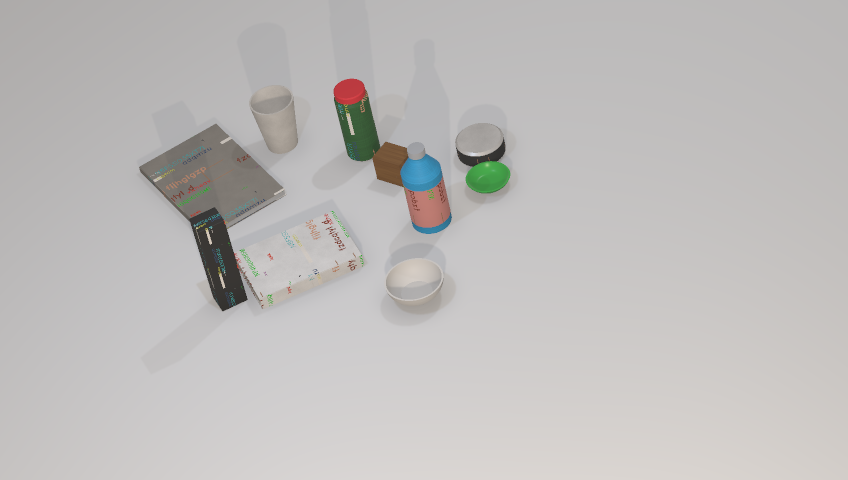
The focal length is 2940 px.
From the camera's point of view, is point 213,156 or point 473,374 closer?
point 473,374

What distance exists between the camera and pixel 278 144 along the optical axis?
204.52 inches

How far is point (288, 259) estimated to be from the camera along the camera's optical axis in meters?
4.977

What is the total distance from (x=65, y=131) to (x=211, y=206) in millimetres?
393

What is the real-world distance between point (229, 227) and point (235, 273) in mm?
202

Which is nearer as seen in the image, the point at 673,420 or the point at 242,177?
the point at 673,420

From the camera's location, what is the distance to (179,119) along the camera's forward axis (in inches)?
209.79

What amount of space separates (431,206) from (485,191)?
11.8cm

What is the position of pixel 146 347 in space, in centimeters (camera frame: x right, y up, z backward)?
(-46.5, -18.0, -491.8)

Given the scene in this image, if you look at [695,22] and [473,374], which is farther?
[695,22]

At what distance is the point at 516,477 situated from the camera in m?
4.573

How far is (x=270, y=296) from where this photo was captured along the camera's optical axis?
16.163ft

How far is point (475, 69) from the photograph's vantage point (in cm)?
529.1

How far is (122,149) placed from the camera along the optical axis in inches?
208.47

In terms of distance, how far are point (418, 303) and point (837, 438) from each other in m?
0.753

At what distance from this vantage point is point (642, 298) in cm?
480.7

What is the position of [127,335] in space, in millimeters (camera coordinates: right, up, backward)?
(-500, -161, -4946)

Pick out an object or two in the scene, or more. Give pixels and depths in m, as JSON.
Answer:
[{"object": "bowl", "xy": [414, 281], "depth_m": 4.919}, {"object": "cup", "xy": [275, 117], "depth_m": 5.141}]
